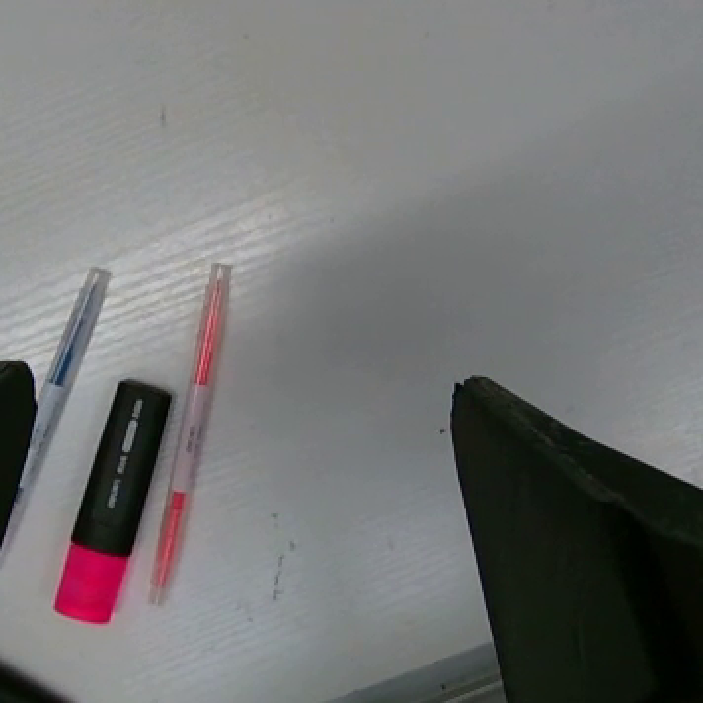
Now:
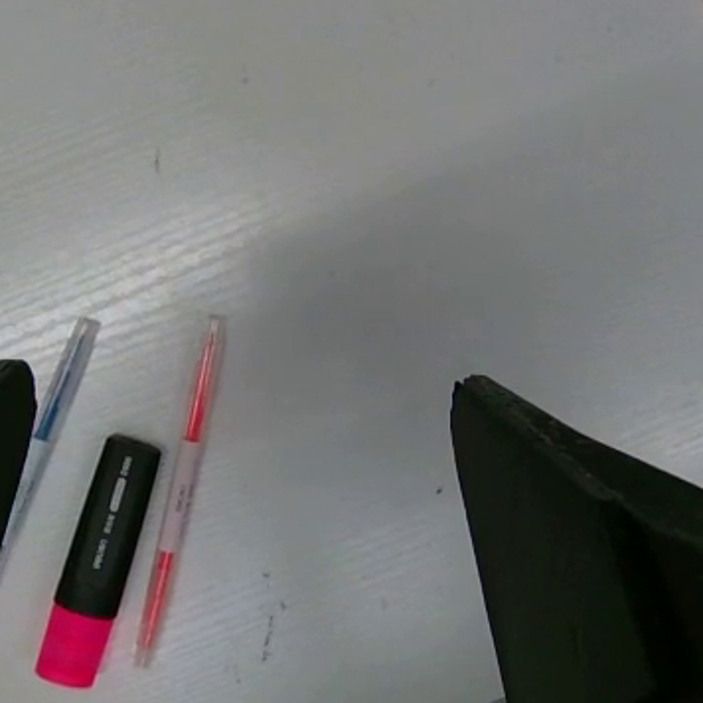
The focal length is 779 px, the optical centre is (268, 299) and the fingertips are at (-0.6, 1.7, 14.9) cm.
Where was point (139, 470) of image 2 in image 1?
[150, 413]
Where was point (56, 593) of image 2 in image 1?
[73, 532]
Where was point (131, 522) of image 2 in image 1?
[143, 463]
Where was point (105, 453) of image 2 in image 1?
[118, 396]
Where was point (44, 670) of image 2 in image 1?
[62, 606]
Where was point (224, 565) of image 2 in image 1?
[234, 505]
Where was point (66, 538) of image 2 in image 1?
[81, 479]
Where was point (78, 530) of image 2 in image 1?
[92, 471]
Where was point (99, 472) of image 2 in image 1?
[112, 416]
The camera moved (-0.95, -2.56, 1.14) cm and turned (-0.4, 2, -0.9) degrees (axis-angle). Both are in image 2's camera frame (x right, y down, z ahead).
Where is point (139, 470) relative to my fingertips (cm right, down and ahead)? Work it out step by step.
Same point in image 1: (150, 413)
Lens distortion: small
With the camera's turn undone = (150, 413) rotated by (0.4, -2, 0.9) degrees = (120, 406)
Shift in y = 406 - 470 = -64 px
Pixels from centre = 406 - 299 = 107 px
Depth = (focal length * move down - pixels from centre * move ahead) / shift = (779 * (-2.56) - 107 * 1.14) / (-64) = (-1994.24 - 121.98) / (-64) = -2116.22 / (-64) = 33.1 cm
Right of the camera = (x - centre x) * depth / focal length = (139 - 268) * 33.1 / 779 = -5.5 cm
Down from the camera = (y - centre y) * depth / focal length = (470 - 299) * 33.1 / 779 = 7.3 cm
From the fingertips = (right, down, depth) - fingertips = (-5.5, 7.3, 33.1) - (-0.6, 1.7, 14.9) = (-4.9, 5.6, 18.2) cm
Between the fingers? no
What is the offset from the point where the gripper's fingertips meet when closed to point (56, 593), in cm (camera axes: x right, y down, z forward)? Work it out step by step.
Same point in image 1: (73, 532)
Lens distortion: small
With the camera's turn undone = (73, 532) rotated by (0.4, -2, 0.9) degrees = (41, 525)
Shift in y = 525 - 593 = -68 px
Pixels from centre = 525 - 299 = 226 px
Depth = (focal length * move down - pixels from centre * move ahead) / shift = (779 * (-2.56) - 226 * 1.14) / (-68) = (-1994.24 - 257.64) / (-68) = -2251.88 / (-68) = 33.1 cm
Right of the camera = (x - centre x) * depth / focal length = (56 - 268) * 33.1 / 779 = -9.0 cm
Down from the camera = (y - centre y) * depth / focal length = (593 - 299) * 33.1 / 779 = 12.5 cm
From the fingertips = (right, down, depth) - fingertips = (-9.0, 12.5, 33.1) - (-0.6, 1.7, 14.9) = (-8.4, 10.8, 18.2) cm
Between the fingers? no
